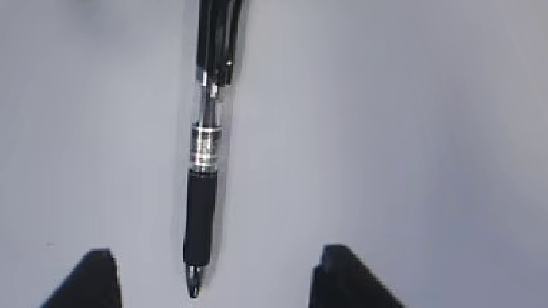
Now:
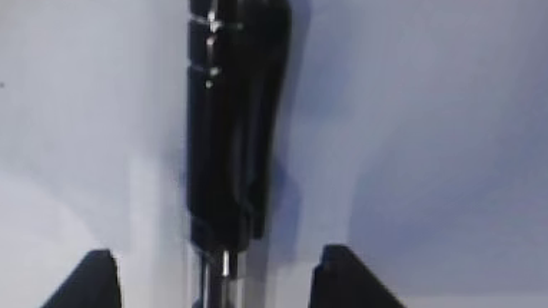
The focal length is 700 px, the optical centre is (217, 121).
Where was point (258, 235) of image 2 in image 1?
[228, 82]
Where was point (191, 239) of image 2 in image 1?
[197, 79]
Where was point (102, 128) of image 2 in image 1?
[159, 32]
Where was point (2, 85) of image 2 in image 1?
[115, 11]
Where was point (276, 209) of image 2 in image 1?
[238, 72]
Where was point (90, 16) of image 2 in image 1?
out of view
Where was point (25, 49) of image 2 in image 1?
out of view
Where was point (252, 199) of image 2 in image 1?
[226, 60]
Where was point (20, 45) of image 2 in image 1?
out of view
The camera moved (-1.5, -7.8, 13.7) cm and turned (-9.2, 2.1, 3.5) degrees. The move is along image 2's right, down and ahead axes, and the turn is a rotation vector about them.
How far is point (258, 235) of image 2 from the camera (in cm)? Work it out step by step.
Same point in image 1: (228, 82)
Lens distortion: small
Corrected for the turn = (228, 82) rotated by (9.2, -2.1, -3.5) degrees = (196, -33)
Parallax in y = -33 - 235 = -268 px
Pixels from centre = -33 - 121 = -154 px
Depth = (focal length * move down - pixels from centre * move ahead) / parallax = (700 * (-7.8) - (-154) * 13.7) / (-268) = (-5460 - (-2109.8)) / (-268) = -3350.2 / (-268) = 12.5 cm
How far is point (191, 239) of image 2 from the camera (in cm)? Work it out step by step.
Same point in image 1: (197, 79)
Lens distortion: small
Corrected for the turn = (197, 79) rotated by (9.2, -2.1, -3.5) degrees = (164, -34)
Parallax in y = -34 - 239 = -273 px
Pixels from centre = -34 - 121 = -155 px
Depth = (focal length * move down - pixels from centre * move ahead) / parallax = (700 * (-7.8) - (-155) * 13.7) / (-273) = (-5460 - (-2123.5)) / (-273) = -3336.5 / (-273) = 12.2 cm
